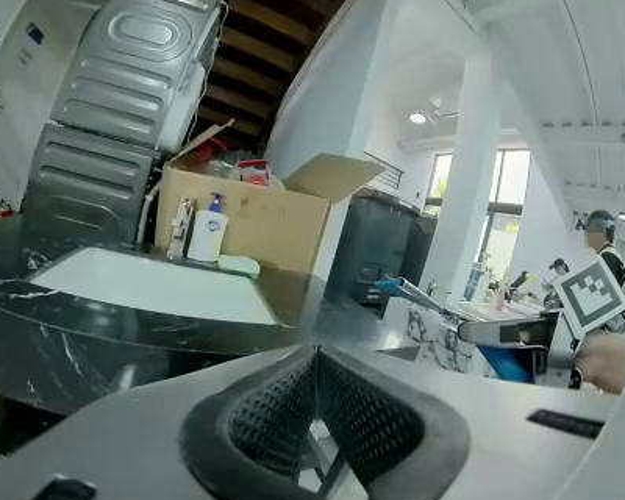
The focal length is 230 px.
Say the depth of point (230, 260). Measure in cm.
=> 71.0 centimeters.
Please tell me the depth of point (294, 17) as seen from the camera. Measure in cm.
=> 139.8 centimeters.
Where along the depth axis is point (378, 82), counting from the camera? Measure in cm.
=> 111.2 centimeters.
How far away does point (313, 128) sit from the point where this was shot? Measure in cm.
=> 157.3 centimeters.
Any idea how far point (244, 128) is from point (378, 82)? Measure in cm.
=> 169.2 centimeters.
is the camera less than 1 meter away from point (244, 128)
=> Nope.
